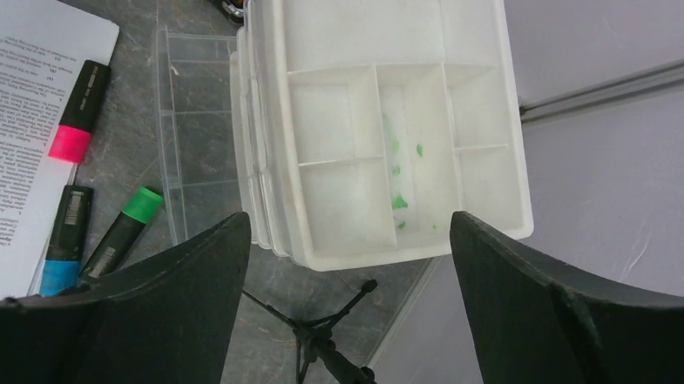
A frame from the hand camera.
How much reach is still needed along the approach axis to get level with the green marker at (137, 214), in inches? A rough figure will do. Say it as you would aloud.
Five inches
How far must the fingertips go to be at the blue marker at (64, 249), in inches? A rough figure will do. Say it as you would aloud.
Fourteen inches
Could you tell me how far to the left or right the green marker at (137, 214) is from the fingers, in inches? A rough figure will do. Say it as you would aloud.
Left nine inches
